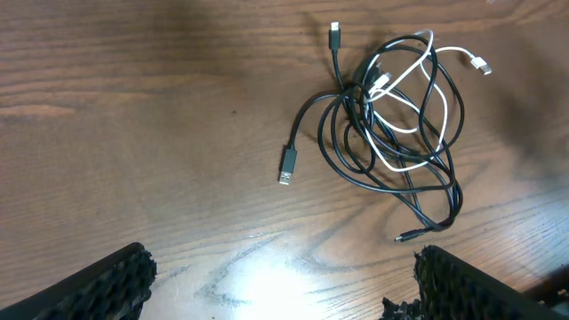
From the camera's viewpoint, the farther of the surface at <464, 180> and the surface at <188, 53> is the surface at <464, 180>.
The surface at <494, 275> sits 39.3 cm from the camera.
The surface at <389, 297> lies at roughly 35.2 cm from the camera.
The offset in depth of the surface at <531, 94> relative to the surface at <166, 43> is 12.0 cm.
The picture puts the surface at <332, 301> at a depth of 33.5 cm.
